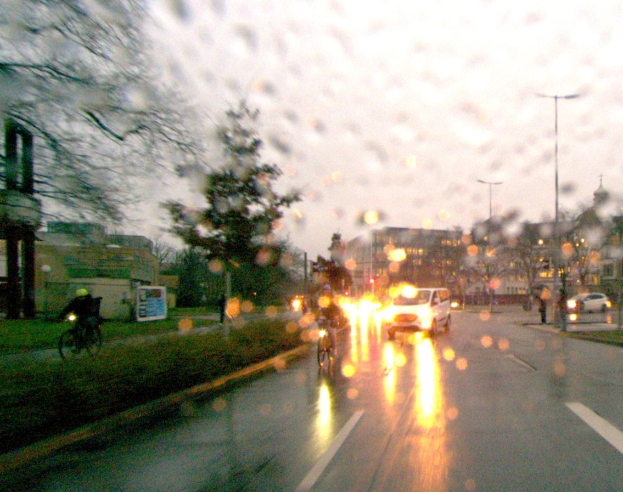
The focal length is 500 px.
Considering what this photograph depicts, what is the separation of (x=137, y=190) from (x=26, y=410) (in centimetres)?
1370

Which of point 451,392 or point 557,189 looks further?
point 557,189

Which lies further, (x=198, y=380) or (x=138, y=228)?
(x=138, y=228)

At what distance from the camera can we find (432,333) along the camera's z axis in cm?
1968

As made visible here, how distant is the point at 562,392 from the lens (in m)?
7.34

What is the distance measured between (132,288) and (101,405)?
22220mm

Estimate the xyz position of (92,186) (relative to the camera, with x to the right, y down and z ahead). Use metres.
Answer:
(-5.97, -1.64, 17.73)

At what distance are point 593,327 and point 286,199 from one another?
1479 cm

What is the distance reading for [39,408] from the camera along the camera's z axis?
23.2 feet

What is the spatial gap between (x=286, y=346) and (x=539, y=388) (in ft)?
28.1

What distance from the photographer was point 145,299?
28.0 meters

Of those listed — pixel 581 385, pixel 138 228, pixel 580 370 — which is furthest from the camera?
pixel 138 228

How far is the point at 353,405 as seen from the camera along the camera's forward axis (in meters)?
7.88

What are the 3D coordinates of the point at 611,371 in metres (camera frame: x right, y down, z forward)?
(6.09, 2.51, 8.85)

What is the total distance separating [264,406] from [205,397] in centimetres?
156

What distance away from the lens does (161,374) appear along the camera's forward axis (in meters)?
8.96

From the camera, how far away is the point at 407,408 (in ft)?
24.0

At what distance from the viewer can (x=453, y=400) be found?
24.5ft

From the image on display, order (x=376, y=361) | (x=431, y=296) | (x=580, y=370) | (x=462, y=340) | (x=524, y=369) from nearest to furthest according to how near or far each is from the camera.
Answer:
(x=580, y=370) → (x=524, y=369) → (x=376, y=361) → (x=462, y=340) → (x=431, y=296)

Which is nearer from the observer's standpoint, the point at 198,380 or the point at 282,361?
the point at 198,380

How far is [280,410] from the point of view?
26.2 feet

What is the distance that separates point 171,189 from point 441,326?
11.3m

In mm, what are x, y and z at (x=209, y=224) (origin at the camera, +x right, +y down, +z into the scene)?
(-2105, -442, 12945)
